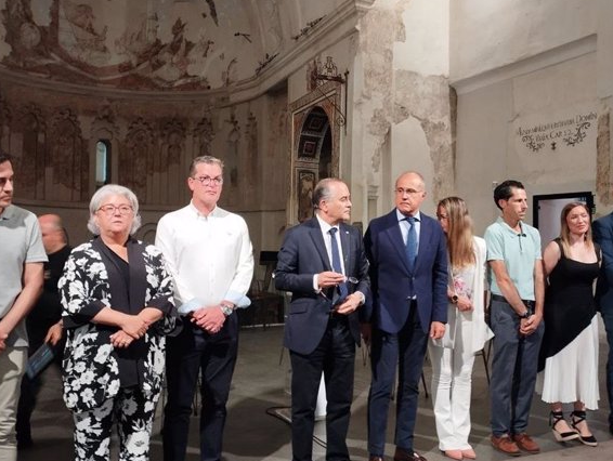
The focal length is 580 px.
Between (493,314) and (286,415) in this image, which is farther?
(286,415)

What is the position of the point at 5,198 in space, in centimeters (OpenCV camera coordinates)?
(-153, -16, 299)

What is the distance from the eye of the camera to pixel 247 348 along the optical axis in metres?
8.76

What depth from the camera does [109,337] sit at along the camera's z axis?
2.84 meters

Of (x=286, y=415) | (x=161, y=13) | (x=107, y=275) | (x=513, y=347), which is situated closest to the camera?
(x=107, y=275)

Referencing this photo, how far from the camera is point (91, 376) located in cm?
279

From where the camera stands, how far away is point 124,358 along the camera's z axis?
2.85 metres

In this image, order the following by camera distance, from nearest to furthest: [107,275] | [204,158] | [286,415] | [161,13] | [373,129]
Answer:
[107,275] → [204,158] → [286,415] → [373,129] → [161,13]

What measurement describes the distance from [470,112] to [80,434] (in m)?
10.2

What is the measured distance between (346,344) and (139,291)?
1.27 meters

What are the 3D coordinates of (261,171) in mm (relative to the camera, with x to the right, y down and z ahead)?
(-1250, -1646, 16271)

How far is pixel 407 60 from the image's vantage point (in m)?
11.3

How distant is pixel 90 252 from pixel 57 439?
7.69 feet

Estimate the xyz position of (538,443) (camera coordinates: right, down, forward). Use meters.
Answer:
(1.74, 1.59, 4.38)

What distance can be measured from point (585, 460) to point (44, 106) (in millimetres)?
15212

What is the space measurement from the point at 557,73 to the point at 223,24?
997 cm

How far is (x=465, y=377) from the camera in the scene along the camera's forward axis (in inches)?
162

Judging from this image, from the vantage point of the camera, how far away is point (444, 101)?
11617mm

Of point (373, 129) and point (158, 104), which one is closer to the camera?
point (373, 129)

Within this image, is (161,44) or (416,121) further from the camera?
(161,44)

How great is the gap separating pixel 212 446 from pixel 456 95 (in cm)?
990

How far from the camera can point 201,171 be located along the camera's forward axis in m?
3.37

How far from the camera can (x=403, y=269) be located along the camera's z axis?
372 centimetres
